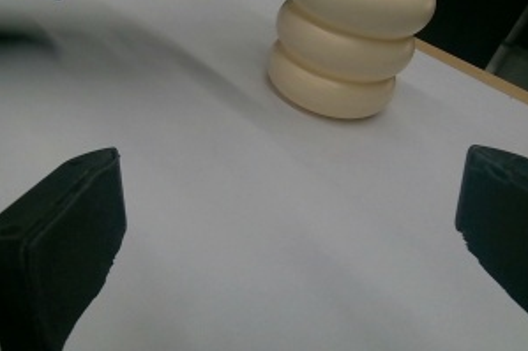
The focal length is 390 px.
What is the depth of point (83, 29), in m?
0.319
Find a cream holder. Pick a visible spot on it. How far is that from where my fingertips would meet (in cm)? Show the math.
Where the fingertips would meet: at (287, 161), depth ~ 11.2 cm
Cream holder: at (357, 7), depth ~ 23.1 cm
Forward = object depth - fingertip depth = 23.1 - 11.2 = 11.9 cm
Right of the fingertips ~ 5.2 cm
Down from the fingertips ~ -8.6 cm
Total distance = sqrt(forward**2 + right**2 + down**2) = sqrt(11.9**2 + 5.2**2 + (-8.6)**2) = 15.6 cm
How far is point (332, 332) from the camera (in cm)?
15.9
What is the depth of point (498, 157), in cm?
8.3
